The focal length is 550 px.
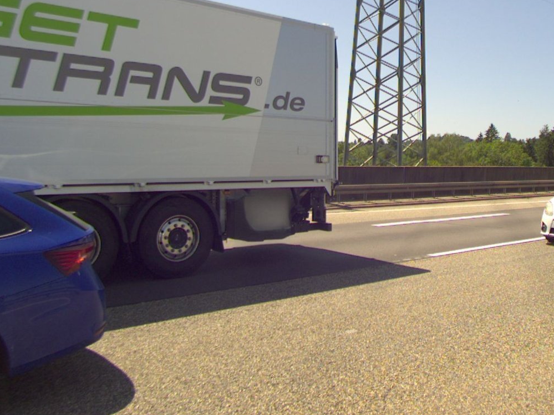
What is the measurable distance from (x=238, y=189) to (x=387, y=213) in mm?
9610

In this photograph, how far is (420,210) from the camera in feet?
58.9

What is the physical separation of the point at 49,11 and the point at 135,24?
38.5 inches

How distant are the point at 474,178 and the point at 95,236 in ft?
79.2

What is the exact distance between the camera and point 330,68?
28.6 ft

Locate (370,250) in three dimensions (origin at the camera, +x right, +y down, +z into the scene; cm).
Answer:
(165, 72, 962)

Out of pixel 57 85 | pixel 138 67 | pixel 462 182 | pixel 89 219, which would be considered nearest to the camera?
pixel 89 219

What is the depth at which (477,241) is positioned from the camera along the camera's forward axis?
10.6 meters

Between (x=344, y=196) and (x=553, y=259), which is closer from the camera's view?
(x=553, y=259)

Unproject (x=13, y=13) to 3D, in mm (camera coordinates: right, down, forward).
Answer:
(-2846, -2040, 6197)

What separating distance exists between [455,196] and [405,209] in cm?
563

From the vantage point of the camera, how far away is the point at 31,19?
629 cm

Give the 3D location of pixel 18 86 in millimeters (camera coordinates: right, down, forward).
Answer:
(-2782, -1283, 6240)

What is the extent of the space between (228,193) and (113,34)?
278 cm

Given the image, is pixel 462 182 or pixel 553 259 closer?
pixel 553 259

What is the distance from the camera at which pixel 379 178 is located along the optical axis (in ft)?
72.3

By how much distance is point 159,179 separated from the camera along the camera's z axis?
7220mm

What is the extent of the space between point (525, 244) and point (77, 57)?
27.2ft

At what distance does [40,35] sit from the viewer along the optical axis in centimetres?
634

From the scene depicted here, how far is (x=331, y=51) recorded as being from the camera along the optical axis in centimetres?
866

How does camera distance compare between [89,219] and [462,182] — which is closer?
[89,219]

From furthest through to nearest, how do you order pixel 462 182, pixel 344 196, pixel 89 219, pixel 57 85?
1. pixel 462 182
2. pixel 344 196
3. pixel 57 85
4. pixel 89 219

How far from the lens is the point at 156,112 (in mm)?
7143
